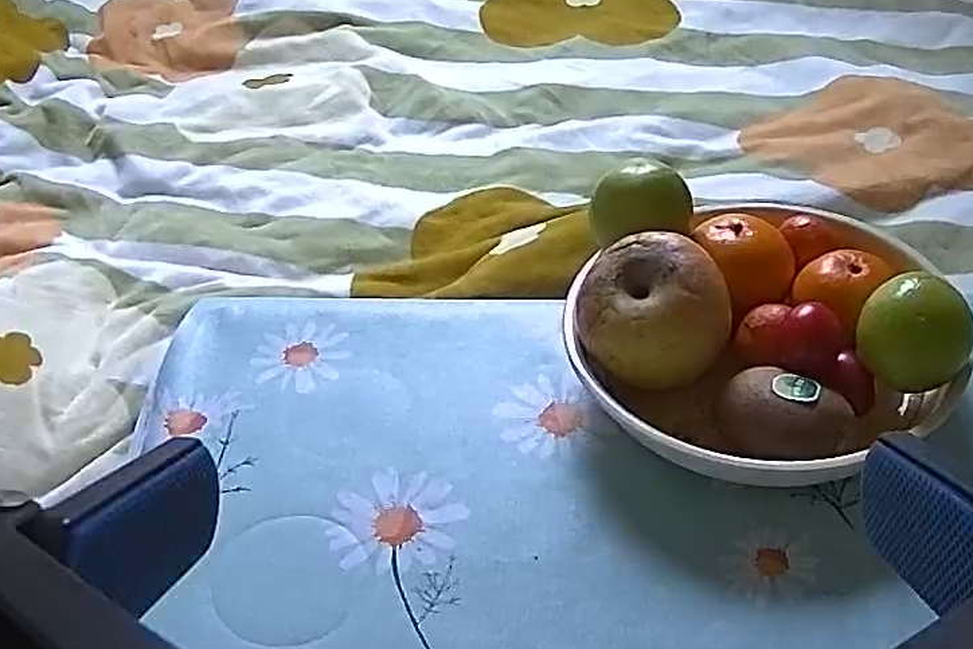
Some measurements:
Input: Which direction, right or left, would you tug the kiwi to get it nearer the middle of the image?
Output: left
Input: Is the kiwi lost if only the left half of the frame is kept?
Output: yes
